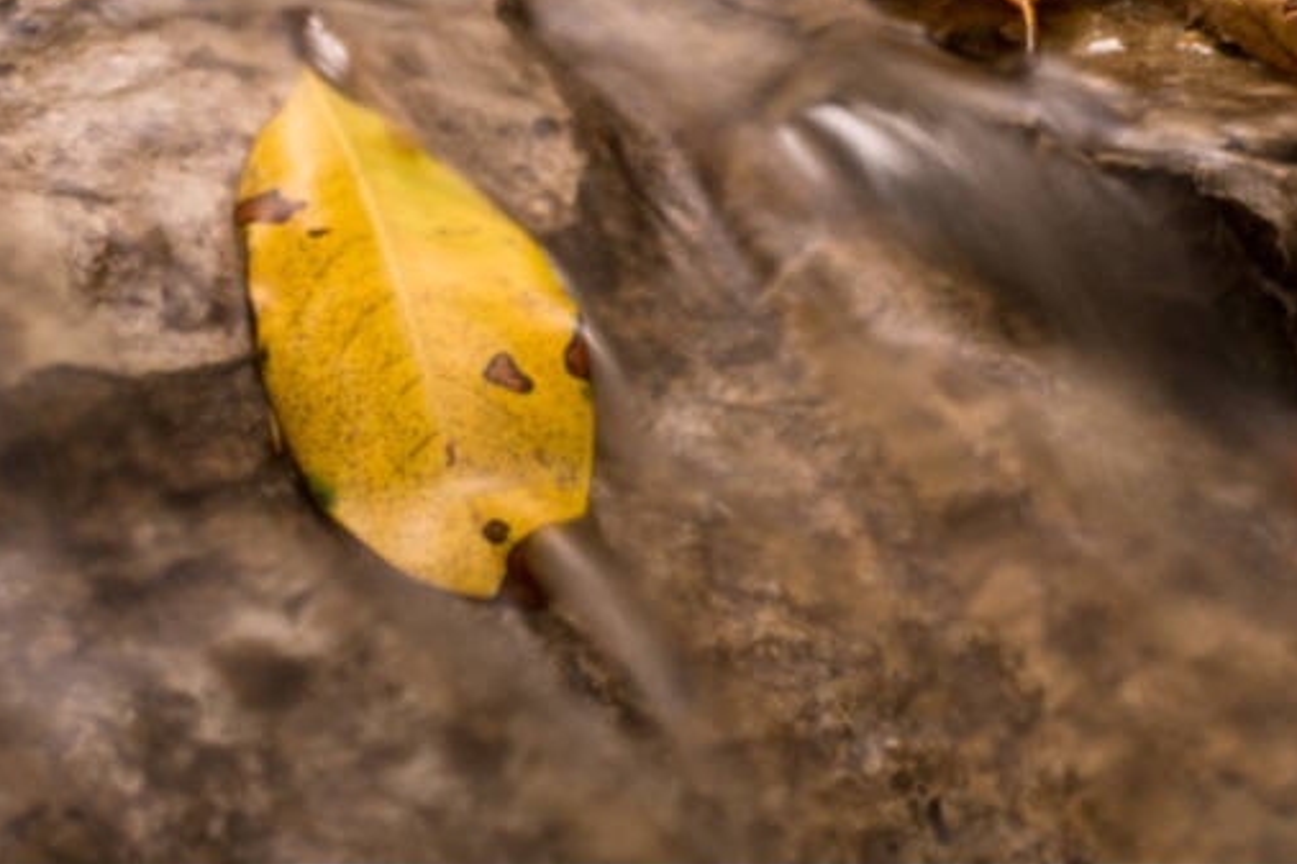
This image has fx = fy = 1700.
z offset the spot at pixel (1267, 257) from the spot at pixel (472, 544):
0.081m
the spot at pixel (1190, 565) distance from lens:
0.339m
the dry fallen leaf at (411, 347) distance from viewpoint:
0.328m
depth to the spot at pixel (777, 642):
0.320m
distance the dry fallen leaf at (411, 347) to the spot at pixel (777, 642):
0.089m
